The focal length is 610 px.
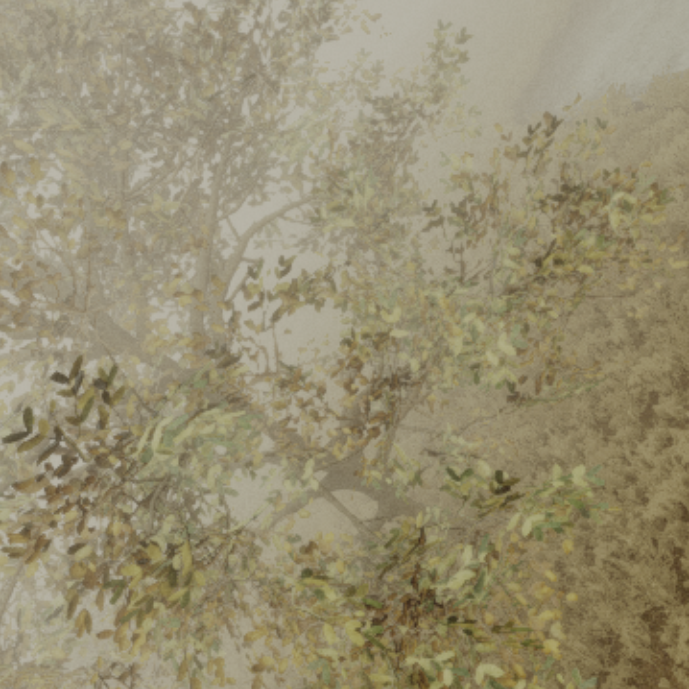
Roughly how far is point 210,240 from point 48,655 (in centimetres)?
536

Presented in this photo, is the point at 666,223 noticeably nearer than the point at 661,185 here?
Yes

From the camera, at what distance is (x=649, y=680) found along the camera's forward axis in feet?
22.6

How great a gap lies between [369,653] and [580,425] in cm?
648

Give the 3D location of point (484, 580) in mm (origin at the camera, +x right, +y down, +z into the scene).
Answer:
(972, 1657, 4314)

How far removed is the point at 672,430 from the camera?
7.98 metres

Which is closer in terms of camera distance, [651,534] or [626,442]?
[651,534]

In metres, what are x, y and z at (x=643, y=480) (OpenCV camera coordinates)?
(3.79, 1.74, 7.91)

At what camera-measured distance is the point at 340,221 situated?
673 centimetres

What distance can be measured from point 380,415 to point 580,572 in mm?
3952

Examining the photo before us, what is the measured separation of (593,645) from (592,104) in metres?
11.9

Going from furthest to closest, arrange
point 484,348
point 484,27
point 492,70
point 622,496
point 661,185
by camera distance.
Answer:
point 484,27
point 492,70
point 661,185
point 622,496
point 484,348

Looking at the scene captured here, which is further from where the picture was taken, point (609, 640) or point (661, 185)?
point (661, 185)

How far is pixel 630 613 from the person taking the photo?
7130mm

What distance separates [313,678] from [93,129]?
394 inches

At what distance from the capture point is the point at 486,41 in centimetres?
2558

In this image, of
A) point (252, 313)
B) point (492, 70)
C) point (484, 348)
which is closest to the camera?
point (484, 348)

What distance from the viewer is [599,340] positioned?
995 centimetres

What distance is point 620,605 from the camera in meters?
7.34

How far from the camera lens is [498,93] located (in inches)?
821

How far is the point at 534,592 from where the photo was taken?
4.78m
